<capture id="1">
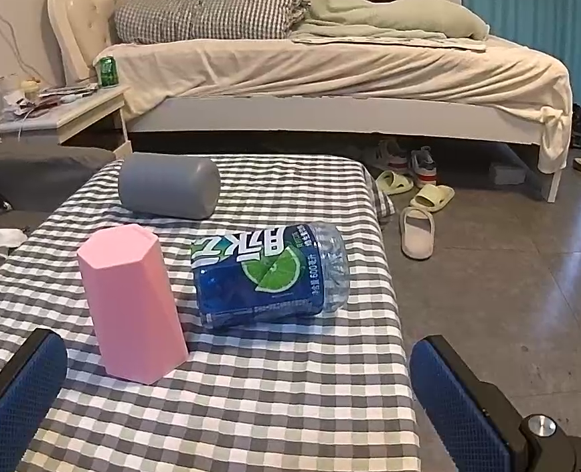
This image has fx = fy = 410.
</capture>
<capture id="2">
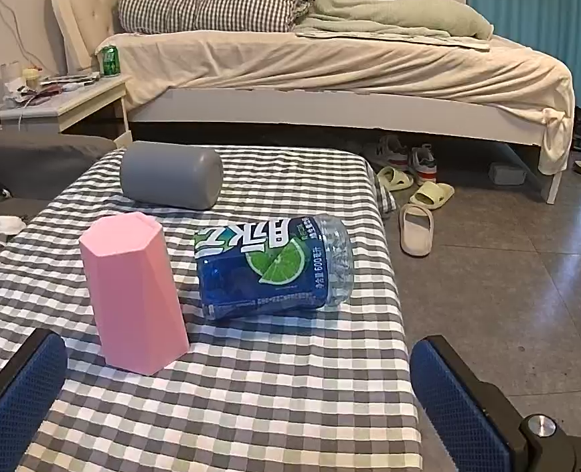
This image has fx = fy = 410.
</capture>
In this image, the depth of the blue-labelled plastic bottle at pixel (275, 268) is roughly 0.28 metres.
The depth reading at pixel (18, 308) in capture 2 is 0.30 metres.
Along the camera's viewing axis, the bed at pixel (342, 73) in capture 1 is 1.43 metres out.
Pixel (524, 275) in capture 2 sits 1.18 metres from the camera.
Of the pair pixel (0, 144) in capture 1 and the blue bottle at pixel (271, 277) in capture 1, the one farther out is pixel (0, 144) in capture 1.
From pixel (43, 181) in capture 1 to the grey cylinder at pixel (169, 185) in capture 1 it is 0.65 metres.
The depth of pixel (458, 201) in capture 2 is 1.58 metres.
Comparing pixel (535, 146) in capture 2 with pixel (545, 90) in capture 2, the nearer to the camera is pixel (545, 90) in capture 2.
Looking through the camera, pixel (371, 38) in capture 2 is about 1.40 metres away.
